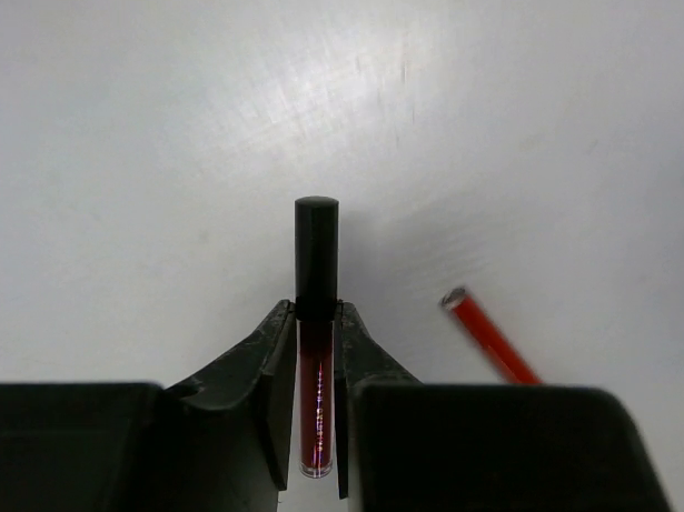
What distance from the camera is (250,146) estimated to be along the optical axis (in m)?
0.187

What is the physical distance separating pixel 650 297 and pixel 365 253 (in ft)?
0.428

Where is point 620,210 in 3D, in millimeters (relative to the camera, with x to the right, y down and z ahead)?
(121, -20, 192)

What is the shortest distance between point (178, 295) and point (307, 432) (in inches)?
3.64

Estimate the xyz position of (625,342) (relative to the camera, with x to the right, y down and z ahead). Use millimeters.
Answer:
(131, 40, 201)

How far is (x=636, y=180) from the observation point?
7.47 inches

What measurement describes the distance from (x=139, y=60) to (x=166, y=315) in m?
0.112

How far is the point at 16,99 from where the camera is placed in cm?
18.4

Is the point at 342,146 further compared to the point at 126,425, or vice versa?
the point at 342,146

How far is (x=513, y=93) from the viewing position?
0.604 feet

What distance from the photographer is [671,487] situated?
21.3 cm

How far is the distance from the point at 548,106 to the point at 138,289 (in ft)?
0.646

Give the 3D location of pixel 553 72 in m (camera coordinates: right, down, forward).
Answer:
(0.088, -0.076, 0.183)

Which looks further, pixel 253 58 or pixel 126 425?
pixel 253 58

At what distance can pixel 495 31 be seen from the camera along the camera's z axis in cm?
18.0

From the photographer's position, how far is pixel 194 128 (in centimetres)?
18.6

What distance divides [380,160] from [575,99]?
0.085m

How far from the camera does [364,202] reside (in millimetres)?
191

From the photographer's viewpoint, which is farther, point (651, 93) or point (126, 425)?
point (651, 93)

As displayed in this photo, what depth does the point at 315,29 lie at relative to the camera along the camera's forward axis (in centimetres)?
18.0

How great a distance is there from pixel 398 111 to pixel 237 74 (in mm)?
69
